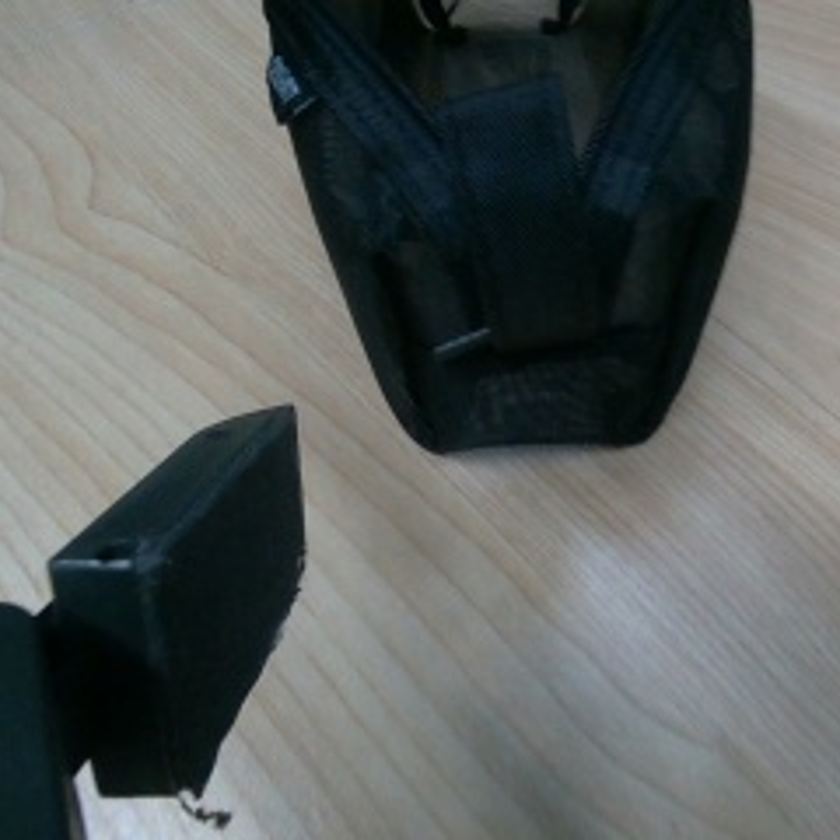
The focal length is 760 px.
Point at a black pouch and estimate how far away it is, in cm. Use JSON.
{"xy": [526, 155], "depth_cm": 11.8}
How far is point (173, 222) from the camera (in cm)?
22.3
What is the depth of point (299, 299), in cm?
20.2
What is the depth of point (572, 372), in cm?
15.1
